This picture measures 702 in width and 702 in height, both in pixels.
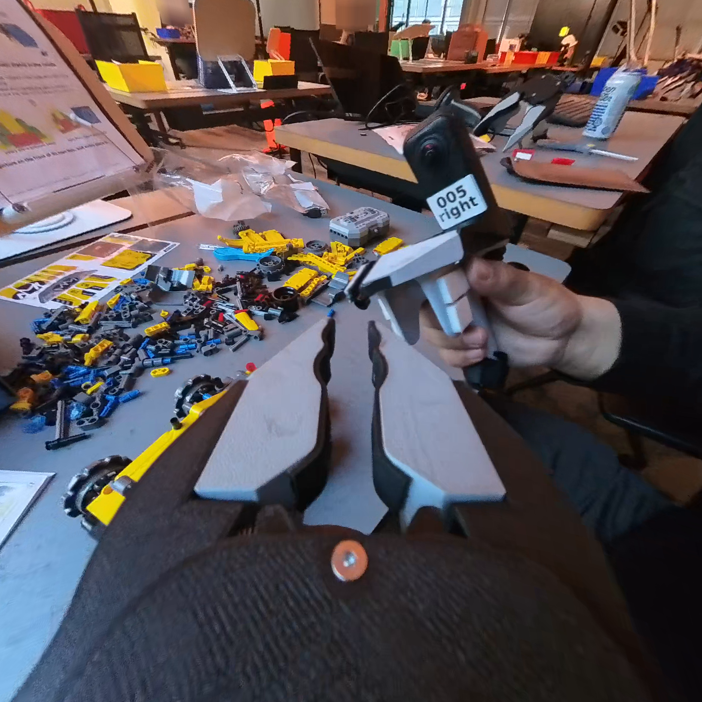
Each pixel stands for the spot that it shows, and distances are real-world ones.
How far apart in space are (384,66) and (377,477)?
123.2 cm

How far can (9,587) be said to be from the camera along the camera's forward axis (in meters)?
0.177

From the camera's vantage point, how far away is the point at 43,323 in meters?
0.329

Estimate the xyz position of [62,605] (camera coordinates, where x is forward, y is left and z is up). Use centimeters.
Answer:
(17.1, 16.3, -14.4)

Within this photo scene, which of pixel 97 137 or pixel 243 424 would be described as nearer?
pixel 243 424

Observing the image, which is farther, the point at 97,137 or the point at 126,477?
the point at 97,137

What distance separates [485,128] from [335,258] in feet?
1.779

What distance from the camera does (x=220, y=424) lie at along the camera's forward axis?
80mm

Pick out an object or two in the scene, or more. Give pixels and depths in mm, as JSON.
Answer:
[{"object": "smooth grey table", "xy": [40, 555], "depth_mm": 188}]

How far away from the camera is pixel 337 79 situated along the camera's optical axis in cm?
79.4

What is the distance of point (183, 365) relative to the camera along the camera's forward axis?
0.302 m

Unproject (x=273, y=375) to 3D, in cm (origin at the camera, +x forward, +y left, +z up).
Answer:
(9.6, 2.5, -0.8)

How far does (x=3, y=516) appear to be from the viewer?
0.201 metres

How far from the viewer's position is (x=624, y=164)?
58.5 cm

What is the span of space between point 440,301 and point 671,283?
83.3cm

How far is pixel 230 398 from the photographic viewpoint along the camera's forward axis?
8.8cm

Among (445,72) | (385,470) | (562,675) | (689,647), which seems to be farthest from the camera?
(445,72)

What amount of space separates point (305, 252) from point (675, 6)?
6.676 m
